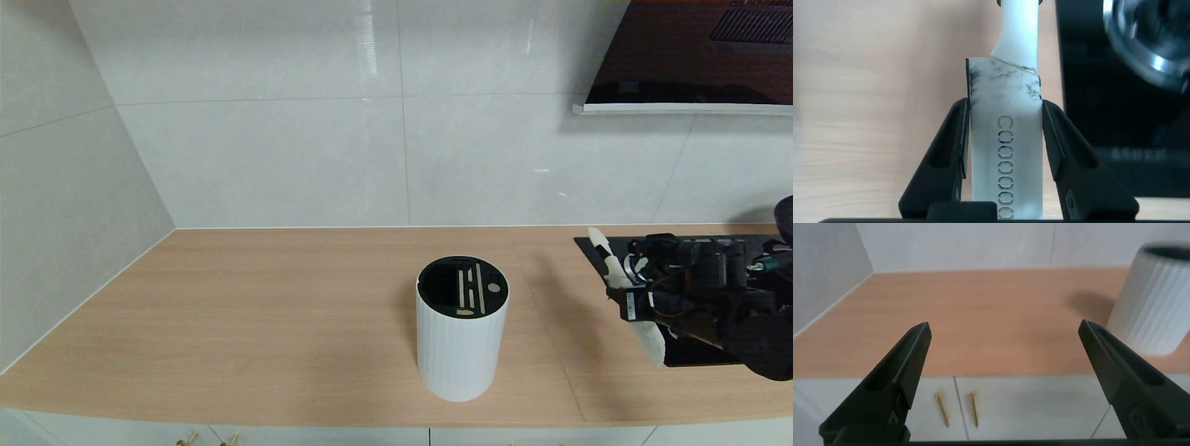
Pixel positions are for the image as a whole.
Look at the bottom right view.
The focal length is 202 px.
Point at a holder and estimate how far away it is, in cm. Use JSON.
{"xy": [1156, 301], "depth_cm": 37.7}
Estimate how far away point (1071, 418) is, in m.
0.58
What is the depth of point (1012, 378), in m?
0.42
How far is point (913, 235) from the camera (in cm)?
79.0
